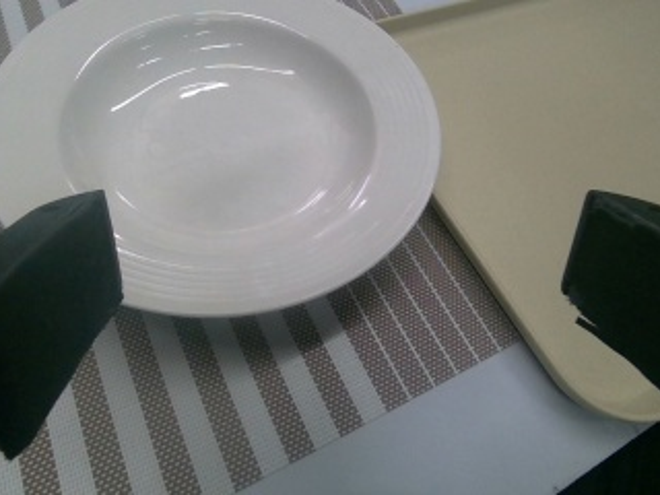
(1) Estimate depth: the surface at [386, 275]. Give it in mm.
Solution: ~219 millimeters
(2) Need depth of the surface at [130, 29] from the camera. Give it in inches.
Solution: ~9.4 inches
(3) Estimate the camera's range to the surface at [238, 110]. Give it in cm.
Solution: ~24.8 centimeters
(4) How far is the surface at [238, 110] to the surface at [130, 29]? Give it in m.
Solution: ~0.072 meters
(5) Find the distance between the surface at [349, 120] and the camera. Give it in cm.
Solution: ~24.2 centimeters
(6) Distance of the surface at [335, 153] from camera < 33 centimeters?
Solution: yes
